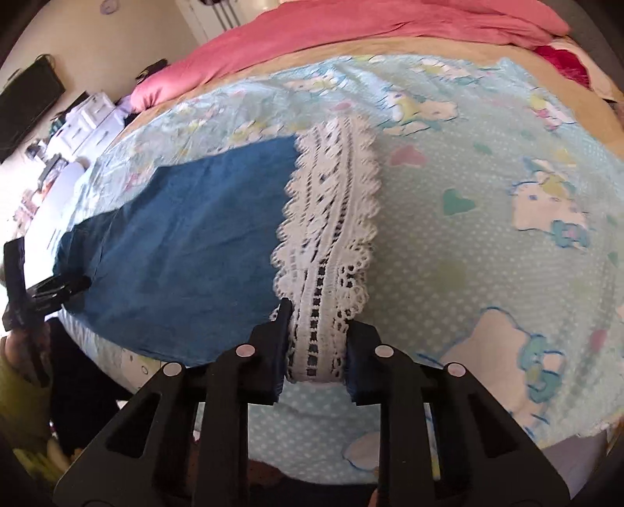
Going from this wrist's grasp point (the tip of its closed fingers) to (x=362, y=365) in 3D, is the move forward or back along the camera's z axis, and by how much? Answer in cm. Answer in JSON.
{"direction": "back", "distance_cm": 5.8}

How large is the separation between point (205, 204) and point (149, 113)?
0.84m

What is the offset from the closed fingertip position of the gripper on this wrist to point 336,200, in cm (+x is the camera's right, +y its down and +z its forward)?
(1.5, -6.7, 2.1)

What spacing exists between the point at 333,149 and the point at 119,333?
0.27m

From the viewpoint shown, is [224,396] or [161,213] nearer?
[224,396]

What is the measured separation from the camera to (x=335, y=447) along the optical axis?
95 mm

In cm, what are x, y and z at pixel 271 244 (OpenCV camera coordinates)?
(-2.8, -0.2, 16.9)

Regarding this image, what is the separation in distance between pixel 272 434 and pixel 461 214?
184 millimetres

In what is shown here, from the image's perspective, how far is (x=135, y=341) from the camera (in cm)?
16.1

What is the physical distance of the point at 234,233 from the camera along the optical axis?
0.18 m

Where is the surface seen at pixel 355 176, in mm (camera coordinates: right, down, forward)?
(30, -49, 158)

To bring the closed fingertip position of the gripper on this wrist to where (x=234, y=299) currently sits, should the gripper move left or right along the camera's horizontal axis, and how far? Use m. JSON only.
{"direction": "left", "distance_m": 0.053}

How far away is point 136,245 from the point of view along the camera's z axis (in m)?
0.22

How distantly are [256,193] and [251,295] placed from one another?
0.312 feet

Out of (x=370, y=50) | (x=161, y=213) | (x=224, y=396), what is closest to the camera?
(x=224, y=396)

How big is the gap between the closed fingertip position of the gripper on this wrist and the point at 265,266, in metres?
0.05

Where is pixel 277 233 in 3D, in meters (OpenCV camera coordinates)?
(-0.025, -0.010, 0.173)

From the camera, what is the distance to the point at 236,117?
0.33 meters

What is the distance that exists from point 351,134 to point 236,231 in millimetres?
123

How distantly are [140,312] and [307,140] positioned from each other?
8.72 inches

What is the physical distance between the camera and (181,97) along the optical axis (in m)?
0.59

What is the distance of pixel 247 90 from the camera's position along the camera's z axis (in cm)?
38.5

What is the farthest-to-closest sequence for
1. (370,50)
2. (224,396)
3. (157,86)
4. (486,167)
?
(157,86)
(370,50)
(486,167)
(224,396)

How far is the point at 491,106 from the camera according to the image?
0.20m

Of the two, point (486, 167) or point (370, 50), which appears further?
point (370, 50)

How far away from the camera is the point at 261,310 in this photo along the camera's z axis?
14.4 cm

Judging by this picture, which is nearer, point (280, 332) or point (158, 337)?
point (280, 332)
